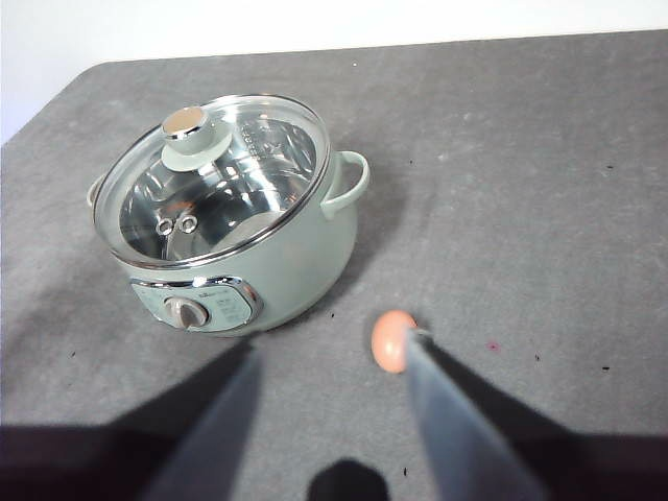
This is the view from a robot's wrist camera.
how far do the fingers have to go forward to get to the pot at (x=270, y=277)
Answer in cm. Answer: 26.0 cm
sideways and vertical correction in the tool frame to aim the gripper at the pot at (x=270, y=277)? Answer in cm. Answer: Left: 6.2 cm / down: 9.9 cm
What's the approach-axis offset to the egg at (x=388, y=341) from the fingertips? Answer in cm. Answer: 23.7 cm
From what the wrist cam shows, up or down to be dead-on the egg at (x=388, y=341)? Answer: Down
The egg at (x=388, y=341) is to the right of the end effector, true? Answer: Yes
